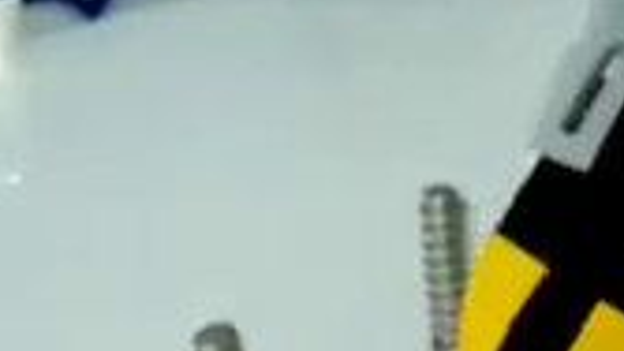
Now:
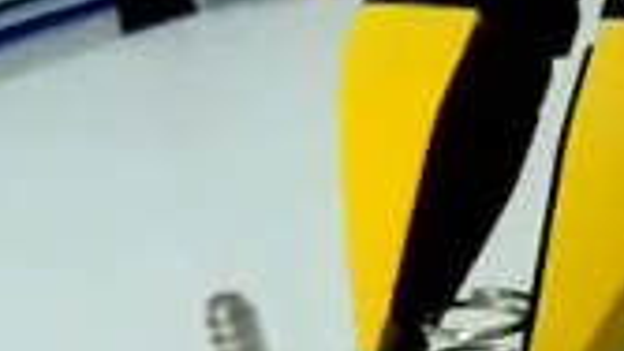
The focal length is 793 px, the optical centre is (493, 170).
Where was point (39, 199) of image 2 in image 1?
[211, 110]
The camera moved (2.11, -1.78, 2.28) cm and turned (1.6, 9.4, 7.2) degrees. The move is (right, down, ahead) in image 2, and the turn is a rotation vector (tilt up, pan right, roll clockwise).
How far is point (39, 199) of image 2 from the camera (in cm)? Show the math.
Same point in image 1: (211, 110)
Lens distortion: too large to triangulate
Depth ≈ 49.3 cm
